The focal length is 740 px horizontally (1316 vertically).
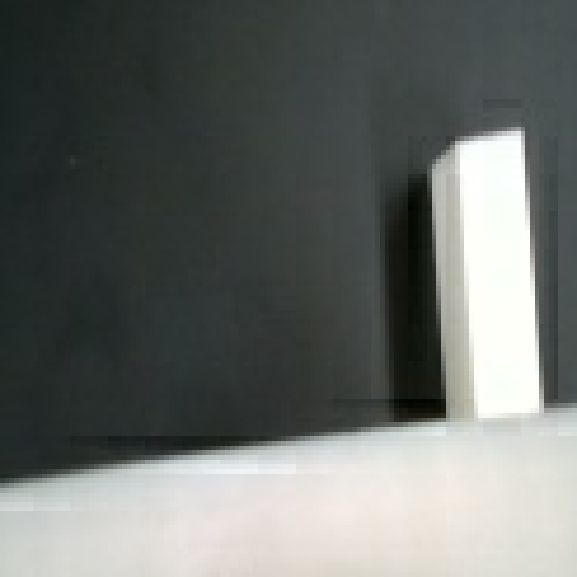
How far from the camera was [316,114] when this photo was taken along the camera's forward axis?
0.241 meters

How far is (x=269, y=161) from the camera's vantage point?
24.0cm

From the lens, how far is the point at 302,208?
240 mm

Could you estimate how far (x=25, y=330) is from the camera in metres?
0.232

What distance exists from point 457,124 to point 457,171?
0.032m

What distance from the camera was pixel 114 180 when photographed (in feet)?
0.774

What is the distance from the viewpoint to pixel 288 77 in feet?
0.791

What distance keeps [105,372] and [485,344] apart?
0.382ft

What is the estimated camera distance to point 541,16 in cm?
24.8

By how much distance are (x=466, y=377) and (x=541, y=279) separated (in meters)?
0.044

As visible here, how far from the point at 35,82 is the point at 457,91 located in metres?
0.136

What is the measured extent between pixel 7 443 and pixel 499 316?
0.494 feet

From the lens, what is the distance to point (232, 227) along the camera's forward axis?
9.38 inches

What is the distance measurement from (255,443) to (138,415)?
3.7 cm

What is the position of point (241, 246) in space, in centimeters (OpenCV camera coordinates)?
(-1.5, -0.8, 23.8)

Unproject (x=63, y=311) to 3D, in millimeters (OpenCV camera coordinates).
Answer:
(-70, 4, 233)

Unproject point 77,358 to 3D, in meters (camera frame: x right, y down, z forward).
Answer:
(-0.066, 0.012, 0.233)

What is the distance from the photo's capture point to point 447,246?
0.754 feet
